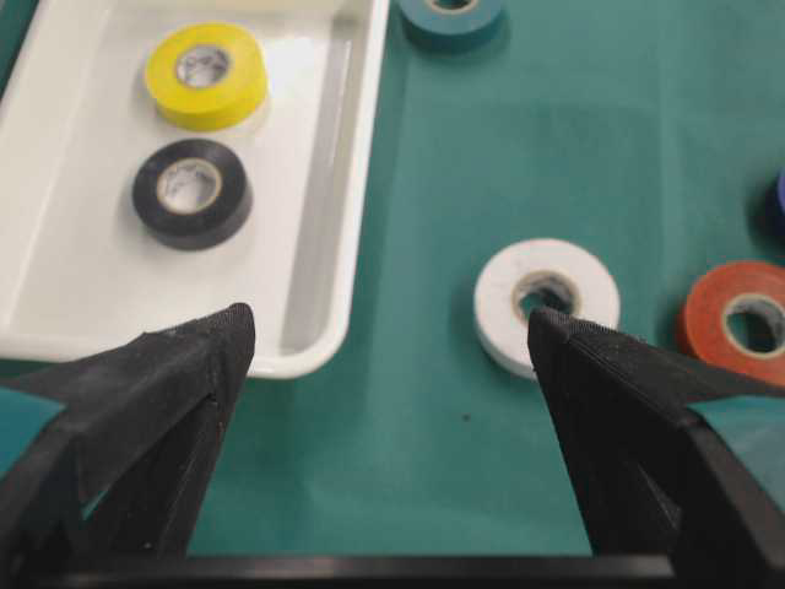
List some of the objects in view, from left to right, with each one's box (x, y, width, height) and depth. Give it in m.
- white plastic tray: [0, 0, 389, 378], 0.463 m
- black tape roll: [132, 139, 121, 111], 0.472 m
- yellow tape roll: [145, 23, 122, 108], 0.517 m
- white tape roll: [475, 239, 146, 140], 0.431 m
- red tape roll: [677, 261, 108, 124], 0.412 m

